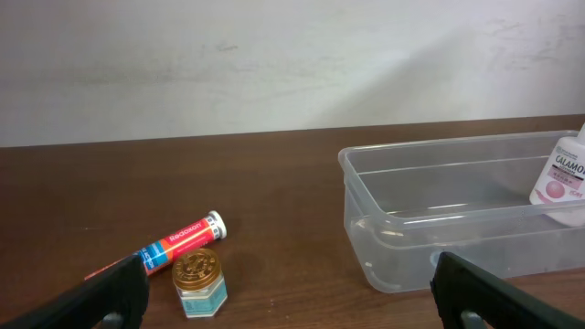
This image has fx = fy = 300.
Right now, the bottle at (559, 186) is thirty-nine centimetres from the gripper tips.
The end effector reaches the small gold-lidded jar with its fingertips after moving eight centimetres to the left, thirteen centimetres down and eleven centimetres forward.
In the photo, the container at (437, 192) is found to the right of the gripper.
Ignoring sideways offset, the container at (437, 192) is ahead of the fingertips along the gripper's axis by twenty-five centimetres.
